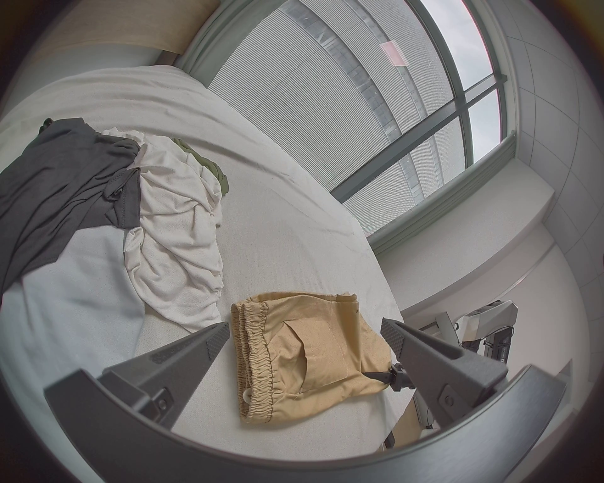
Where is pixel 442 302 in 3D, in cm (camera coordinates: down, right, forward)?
(85.9, 197.5, 174.3)

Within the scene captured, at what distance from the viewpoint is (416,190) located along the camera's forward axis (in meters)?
1.460

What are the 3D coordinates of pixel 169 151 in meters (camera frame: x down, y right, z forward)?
(-0.166, -0.243, 0.221)

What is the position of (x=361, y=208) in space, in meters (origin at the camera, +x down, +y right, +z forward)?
(-0.338, 0.604, 1.575)

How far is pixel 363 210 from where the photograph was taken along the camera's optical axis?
1601mm

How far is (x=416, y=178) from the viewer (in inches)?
53.19

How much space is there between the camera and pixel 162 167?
0.558ft

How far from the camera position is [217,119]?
0.493 meters

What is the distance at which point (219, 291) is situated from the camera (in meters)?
0.207

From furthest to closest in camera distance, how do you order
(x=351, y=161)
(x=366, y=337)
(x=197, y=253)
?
(x=351, y=161), (x=366, y=337), (x=197, y=253)

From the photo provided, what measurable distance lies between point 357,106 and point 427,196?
125.0 centimetres

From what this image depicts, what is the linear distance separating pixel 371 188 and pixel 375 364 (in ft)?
4.694

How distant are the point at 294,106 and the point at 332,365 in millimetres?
1325

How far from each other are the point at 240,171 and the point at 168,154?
0.249 m

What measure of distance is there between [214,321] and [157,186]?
19.2cm

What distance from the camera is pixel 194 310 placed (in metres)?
0.167

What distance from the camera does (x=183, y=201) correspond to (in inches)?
7.45

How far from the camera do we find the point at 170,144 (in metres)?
0.232

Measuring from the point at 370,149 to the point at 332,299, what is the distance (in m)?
1.375

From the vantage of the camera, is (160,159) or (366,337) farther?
(366,337)

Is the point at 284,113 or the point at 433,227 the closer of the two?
the point at 284,113

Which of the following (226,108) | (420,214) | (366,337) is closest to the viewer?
(366,337)

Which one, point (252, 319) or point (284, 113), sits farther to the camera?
point (284, 113)
